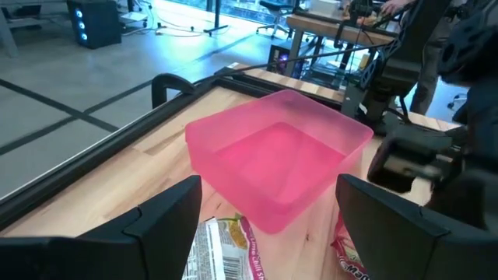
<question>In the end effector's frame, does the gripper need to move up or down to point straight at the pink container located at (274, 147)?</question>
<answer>In the end effector's frame, pointing straight at the pink container located at (274, 147) requires the gripper to move down.</answer>
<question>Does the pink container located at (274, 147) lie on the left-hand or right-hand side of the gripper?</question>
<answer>Right for the pink container located at (274, 147).</answer>
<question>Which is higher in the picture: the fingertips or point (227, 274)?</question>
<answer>The fingertips are higher in the picture.</answer>
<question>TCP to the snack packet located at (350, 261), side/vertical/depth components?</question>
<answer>That's 9 cm right, 14 cm down and 10 cm forward.</answer>
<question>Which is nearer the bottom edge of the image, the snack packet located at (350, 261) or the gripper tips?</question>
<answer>The snack packet located at (350, 261) is nearer the bottom of the image than the gripper tips.</answer>
